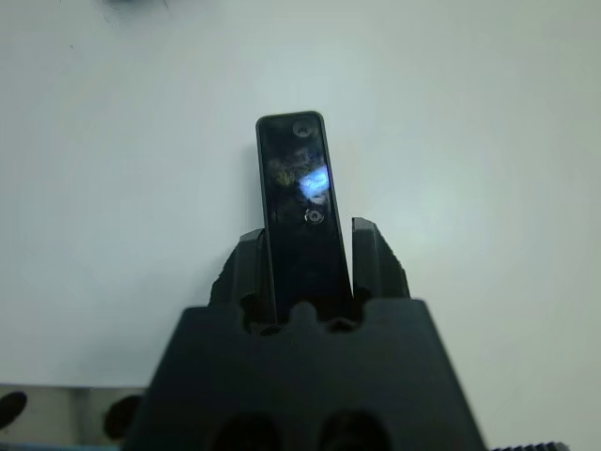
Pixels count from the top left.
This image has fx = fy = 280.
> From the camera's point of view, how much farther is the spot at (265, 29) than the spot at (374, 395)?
About 96 mm further away.
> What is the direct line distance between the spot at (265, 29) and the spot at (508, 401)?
Roughly 217 mm.
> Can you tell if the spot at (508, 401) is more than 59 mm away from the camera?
yes
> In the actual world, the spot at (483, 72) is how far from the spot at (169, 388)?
I'd say 195 mm.
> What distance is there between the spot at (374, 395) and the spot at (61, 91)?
Best guess: 182 mm.
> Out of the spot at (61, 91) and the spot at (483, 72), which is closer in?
I'd say the spot at (61, 91).
